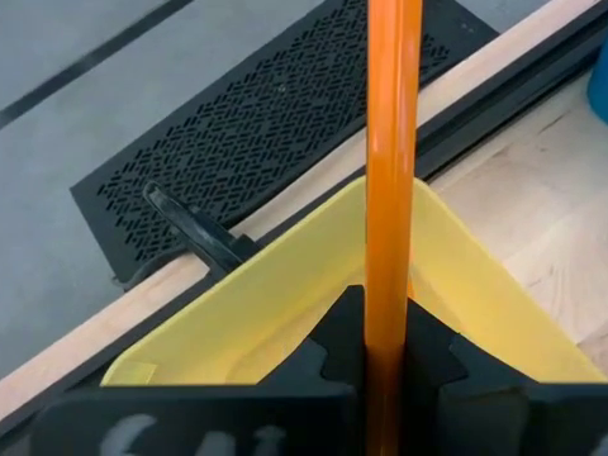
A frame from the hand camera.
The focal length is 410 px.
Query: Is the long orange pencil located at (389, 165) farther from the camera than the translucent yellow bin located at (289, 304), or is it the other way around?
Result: the translucent yellow bin
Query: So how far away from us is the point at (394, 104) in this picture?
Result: roughly 2.4 inches
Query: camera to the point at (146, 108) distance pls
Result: roughly 51.9 inches
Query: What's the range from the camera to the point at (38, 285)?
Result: roughly 47.2 inches
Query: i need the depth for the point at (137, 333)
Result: roughly 7.3 inches
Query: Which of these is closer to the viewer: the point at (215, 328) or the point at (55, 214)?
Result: the point at (215, 328)
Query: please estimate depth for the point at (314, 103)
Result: roughly 21.1 inches
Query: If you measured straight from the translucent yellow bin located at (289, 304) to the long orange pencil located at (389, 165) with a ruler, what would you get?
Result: roughly 4.9 inches
